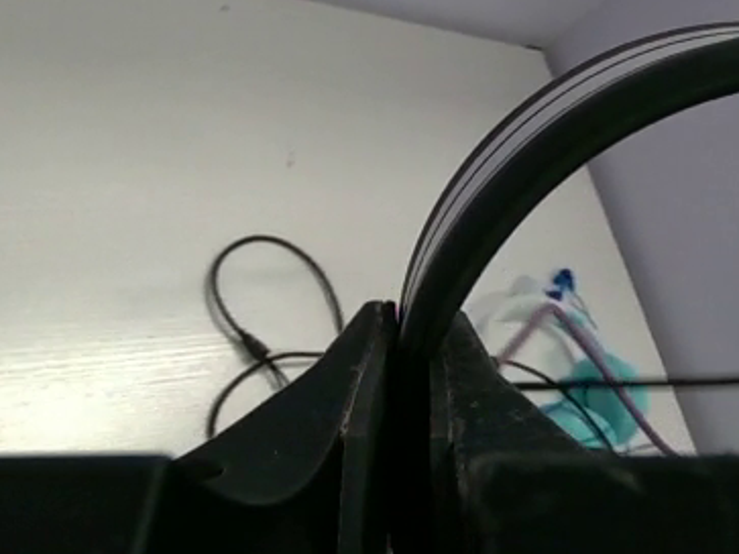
nearer the camera? point (x=119, y=204) or point (x=343, y=422)
point (x=343, y=422)
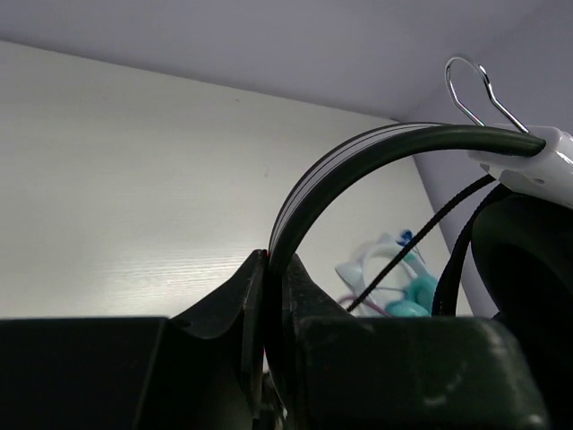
nearer the camera? point (x=325, y=150) or point (x=160, y=304)
point (x=160, y=304)
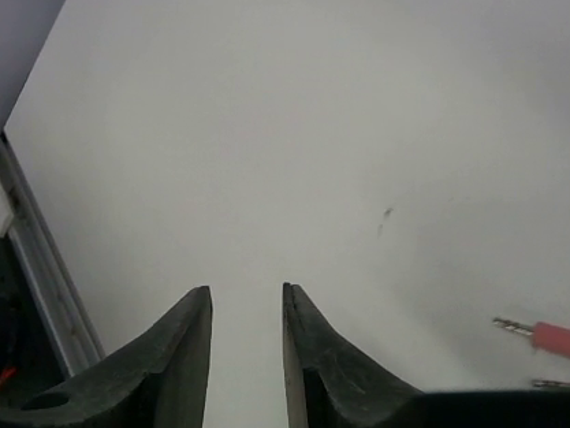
nearer the camera? point (x=75, y=155) or point (x=477, y=222)
point (x=477, y=222)
